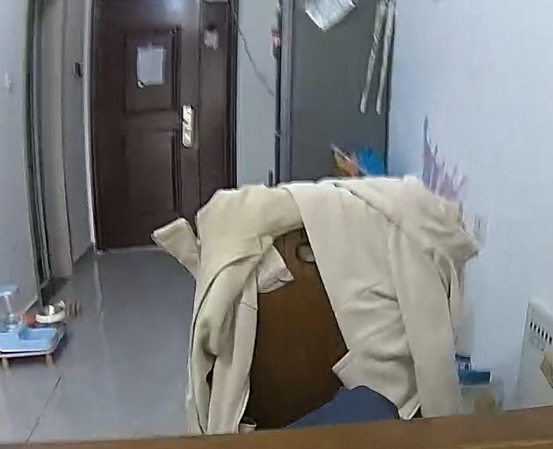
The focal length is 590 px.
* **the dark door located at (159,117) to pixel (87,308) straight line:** 1.9m
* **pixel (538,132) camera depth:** 1.5m
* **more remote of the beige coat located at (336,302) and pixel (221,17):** pixel (221,17)
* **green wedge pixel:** can't see any green wedge
